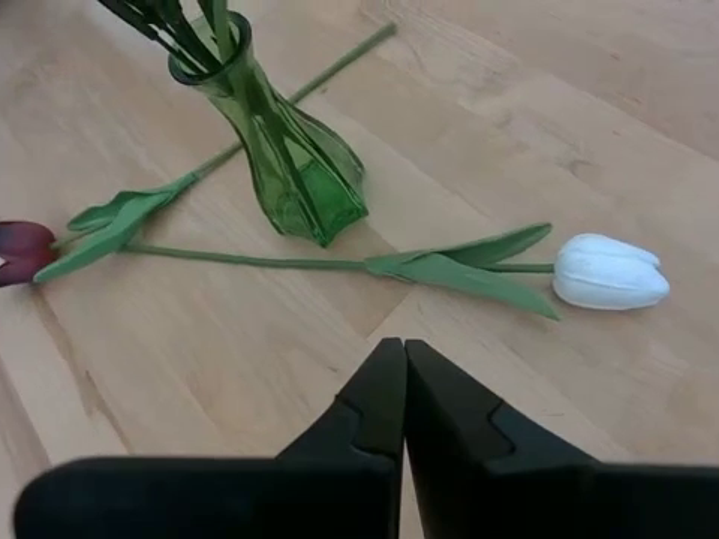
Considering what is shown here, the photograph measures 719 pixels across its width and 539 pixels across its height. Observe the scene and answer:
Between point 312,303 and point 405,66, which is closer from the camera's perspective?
point 312,303

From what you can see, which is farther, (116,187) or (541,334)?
(116,187)

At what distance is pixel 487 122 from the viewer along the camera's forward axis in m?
0.286

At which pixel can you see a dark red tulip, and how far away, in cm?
(17, 250), 32.3 cm

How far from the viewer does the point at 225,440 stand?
26.2 cm

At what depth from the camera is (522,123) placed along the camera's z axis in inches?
10.99

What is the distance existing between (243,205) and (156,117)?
12.3 cm

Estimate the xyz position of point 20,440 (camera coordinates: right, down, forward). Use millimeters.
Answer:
(-213, 108, 300)

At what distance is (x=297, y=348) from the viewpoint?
26.9 cm

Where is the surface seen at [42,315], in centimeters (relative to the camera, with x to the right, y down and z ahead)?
(-21.9, 3.2, 33.2)

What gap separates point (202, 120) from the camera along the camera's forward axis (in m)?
0.355

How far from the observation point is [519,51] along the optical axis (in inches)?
11.72

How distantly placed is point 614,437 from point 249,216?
0.236m

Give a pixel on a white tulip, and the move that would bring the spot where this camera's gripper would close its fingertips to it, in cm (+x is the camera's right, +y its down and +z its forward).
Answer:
[610, 273], offset (9.9, -1.8, 10.1)

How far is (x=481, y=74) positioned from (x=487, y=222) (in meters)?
0.102

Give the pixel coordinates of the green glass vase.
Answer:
(286, 157)

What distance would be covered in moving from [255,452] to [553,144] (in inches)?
9.24

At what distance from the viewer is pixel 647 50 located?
0.273 metres

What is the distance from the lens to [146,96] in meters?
0.382

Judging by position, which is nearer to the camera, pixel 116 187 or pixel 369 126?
pixel 369 126
